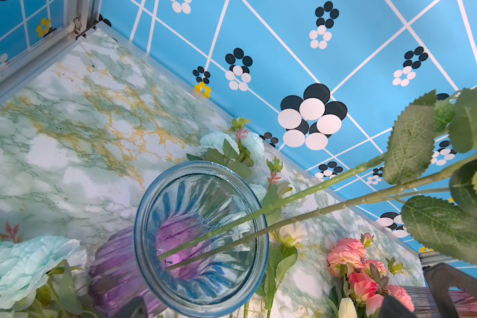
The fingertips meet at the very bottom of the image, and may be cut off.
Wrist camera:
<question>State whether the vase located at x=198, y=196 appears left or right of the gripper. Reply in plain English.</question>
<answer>To bring the tool in line with the vase located at x=198, y=196, nudge it left.</answer>
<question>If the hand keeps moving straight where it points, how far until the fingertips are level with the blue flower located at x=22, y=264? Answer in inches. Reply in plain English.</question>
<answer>The forward offset of the blue flower located at x=22, y=264 from the gripper's fingertips along the gripper's pointing direction is 3.7 in.</answer>
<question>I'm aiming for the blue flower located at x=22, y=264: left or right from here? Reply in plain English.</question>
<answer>In the photo, the blue flower located at x=22, y=264 is found to the left of the gripper.</answer>
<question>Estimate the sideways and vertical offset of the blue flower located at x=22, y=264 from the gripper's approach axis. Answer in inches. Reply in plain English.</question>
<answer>The alignment correction needed for the blue flower located at x=22, y=264 in the gripper's frame is 8.4 in to the left and 3.0 in down.</answer>
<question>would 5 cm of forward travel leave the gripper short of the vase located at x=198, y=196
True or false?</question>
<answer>True.</answer>
